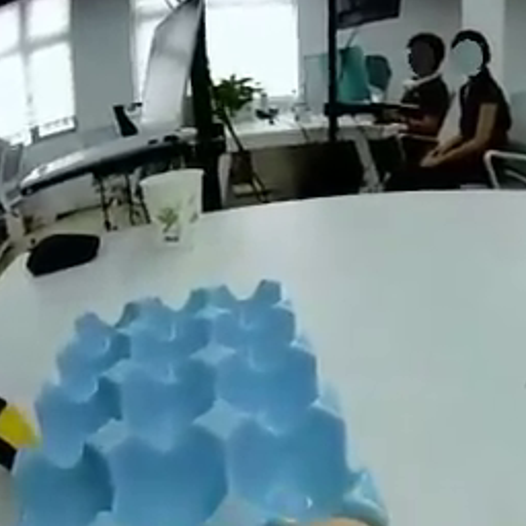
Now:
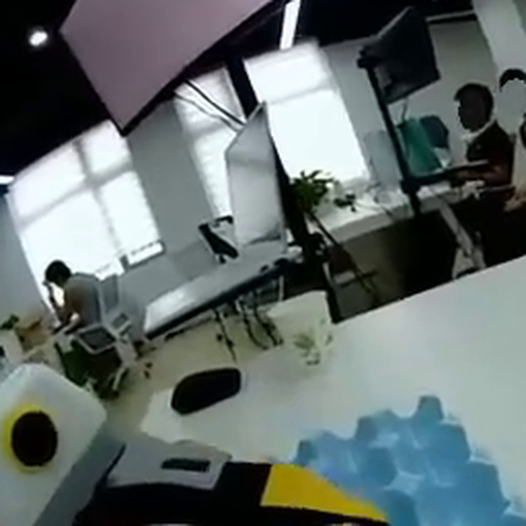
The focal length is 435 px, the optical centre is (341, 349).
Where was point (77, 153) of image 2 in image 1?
[18, 14]
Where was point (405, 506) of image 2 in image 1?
[204, 376]
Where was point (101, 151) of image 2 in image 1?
[43, 16]
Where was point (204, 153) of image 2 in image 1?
[143, 37]
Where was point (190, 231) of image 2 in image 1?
[105, 112]
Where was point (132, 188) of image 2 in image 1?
[62, 59]
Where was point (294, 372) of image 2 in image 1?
[152, 248]
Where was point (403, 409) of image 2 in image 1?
[242, 291]
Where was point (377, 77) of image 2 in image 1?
out of view
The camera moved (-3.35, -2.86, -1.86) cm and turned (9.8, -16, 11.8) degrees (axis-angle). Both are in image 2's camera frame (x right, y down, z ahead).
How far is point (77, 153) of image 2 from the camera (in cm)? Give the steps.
Match in image 1: (18, 14)
Lens distortion: too large to triangulate
Depth by eye ≈ 379.3 cm
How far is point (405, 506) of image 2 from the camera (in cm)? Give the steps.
Match in image 1: (204, 376)
Lens distortion: too large to triangulate
Depth by eye ≈ 22.0 cm
